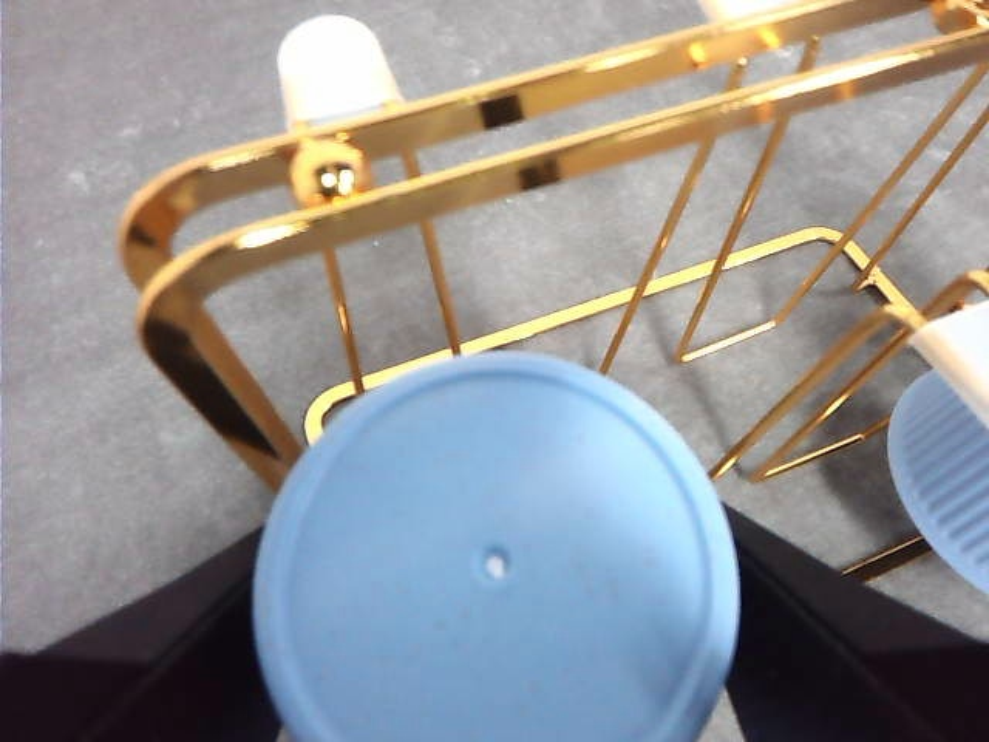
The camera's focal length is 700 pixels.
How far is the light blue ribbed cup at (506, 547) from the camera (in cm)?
8.2
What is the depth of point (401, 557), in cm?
8.1
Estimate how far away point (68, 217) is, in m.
0.295
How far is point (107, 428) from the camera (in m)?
0.251
